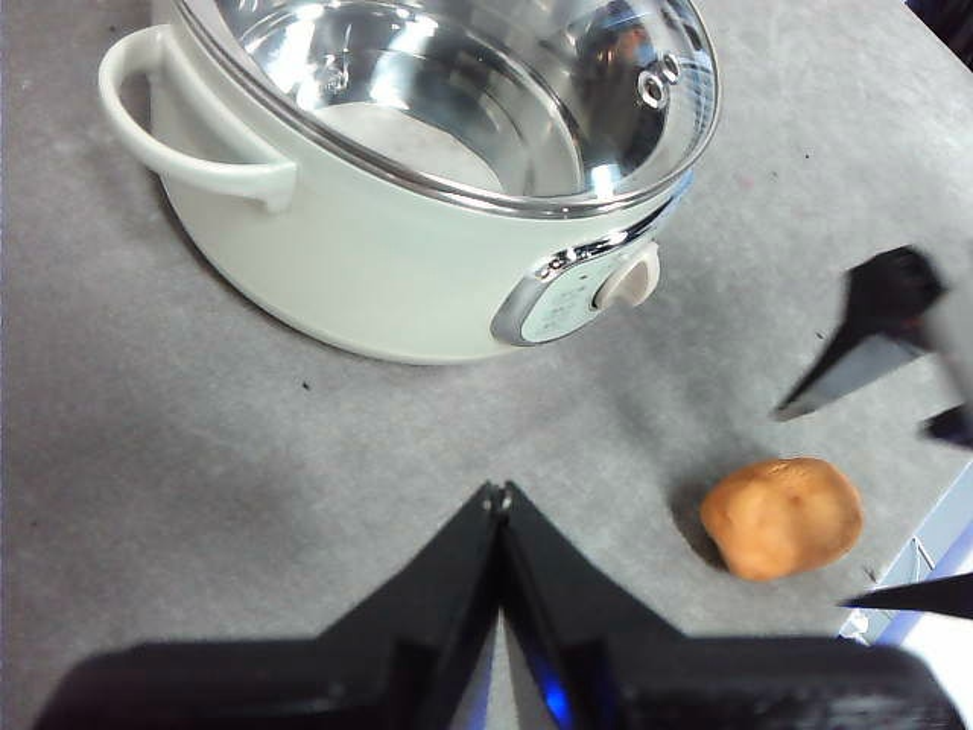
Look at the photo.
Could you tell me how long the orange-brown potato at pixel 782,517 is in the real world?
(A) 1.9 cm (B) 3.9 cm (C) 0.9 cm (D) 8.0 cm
(D) 8.0 cm
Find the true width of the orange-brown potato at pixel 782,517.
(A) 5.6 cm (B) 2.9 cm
(A) 5.6 cm
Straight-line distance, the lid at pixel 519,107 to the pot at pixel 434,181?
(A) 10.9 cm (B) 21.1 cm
(B) 21.1 cm
